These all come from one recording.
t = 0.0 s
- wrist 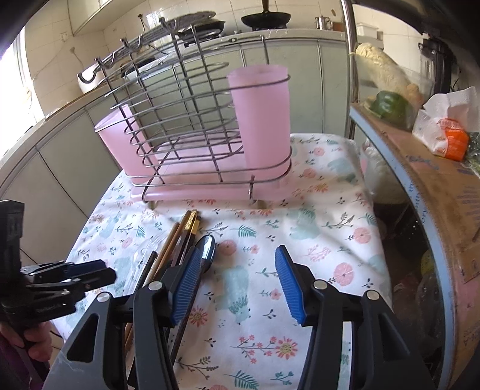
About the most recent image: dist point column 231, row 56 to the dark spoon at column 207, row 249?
Between point column 231, row 56 and the dark spoon at column 207, row 249, the distance is 0.941 m.
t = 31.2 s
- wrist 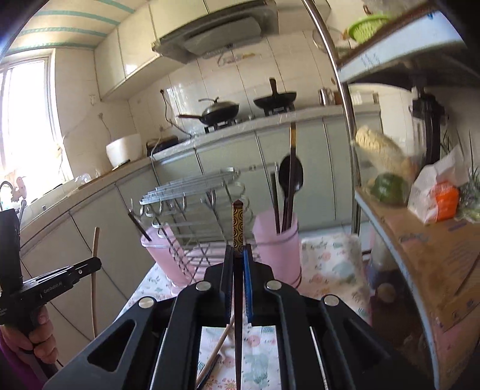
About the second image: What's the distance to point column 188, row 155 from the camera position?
Point column 188, row 155 has a depth from the camera of 1.114 m.
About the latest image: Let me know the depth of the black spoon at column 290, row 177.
Measured from the camera, the black spoon at column 290, row 177 is 0.218 m away.
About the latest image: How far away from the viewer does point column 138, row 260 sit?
The camera depth at point column 138, row 260 is 0.964 m.
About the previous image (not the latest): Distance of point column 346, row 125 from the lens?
Point column 346, row 125 is at a depth of 0.484 m.
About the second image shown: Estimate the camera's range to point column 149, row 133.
Point column 149, row 133 has a depth from the camera of 1.679 m.
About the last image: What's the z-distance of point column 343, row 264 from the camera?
The camera depth at point column 343, row 264 is 0.298 m.
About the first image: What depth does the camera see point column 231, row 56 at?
The depth of point column 231, row 56 is 0.710 m.
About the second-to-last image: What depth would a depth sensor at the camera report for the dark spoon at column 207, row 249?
The distance between the lens and the dark spoon at column 207, row 249 is 0.196 m.
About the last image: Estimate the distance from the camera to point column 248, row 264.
Along the camera's viewing axis, point column 248, row 264 is 0.100 m out.
